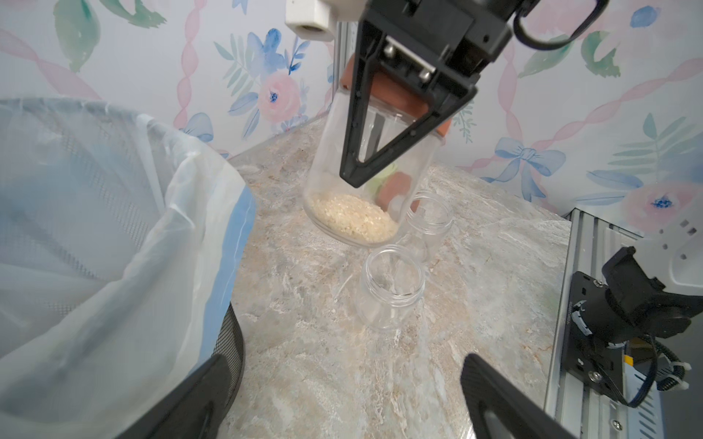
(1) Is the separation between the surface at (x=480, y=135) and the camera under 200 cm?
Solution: yes
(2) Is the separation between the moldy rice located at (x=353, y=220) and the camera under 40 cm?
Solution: yes
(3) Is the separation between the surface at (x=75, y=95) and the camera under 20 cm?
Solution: no
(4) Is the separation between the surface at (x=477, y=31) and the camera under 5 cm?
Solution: no
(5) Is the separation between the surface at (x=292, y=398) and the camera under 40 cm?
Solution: yes
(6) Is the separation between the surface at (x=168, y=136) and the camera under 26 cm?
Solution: yes
